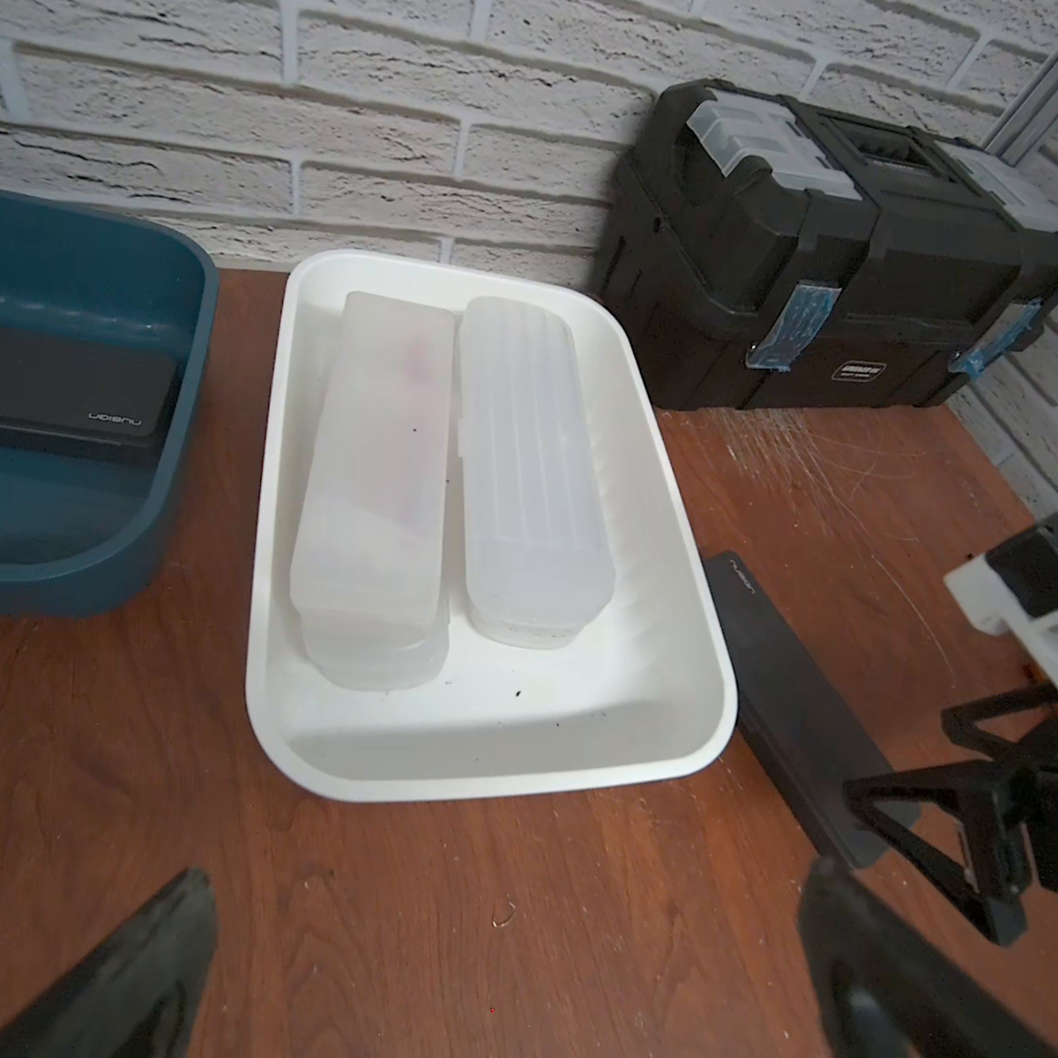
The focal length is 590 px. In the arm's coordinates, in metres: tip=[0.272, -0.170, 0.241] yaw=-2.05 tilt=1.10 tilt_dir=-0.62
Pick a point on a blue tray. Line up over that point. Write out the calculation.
Blue tray: at (193, 275)
Where the gripper would land: (381, 951)
Gap right in the image: about -0.169 m
Gap up in the image: about 0.339 m
Image right, in the arm's axes = (cos(yaw), sin(yaw)) = (cos(-2.05), sin(-2.05)) = (-0.461, -0.887)
Image up, in the arm's axes = (-sin(yaw), cos(yaw)) = (0.887, -0.461)
Move = gap right * image right + gap up * image up = -0.169 * (-0.461, -0.887) + 0.339 * (0.887, -0.461) = (0.379, -0.006) m
New position = tip + move = (0.272, -0.170) + (0.379, -0.006) = (0.651, -0.176) m
Distance to move = sqrt(0.379^2 + (-0.006)^2) = 0.379 m
Lined up before moving (within 0.02 m)? 0.379 >= 0.02, so no
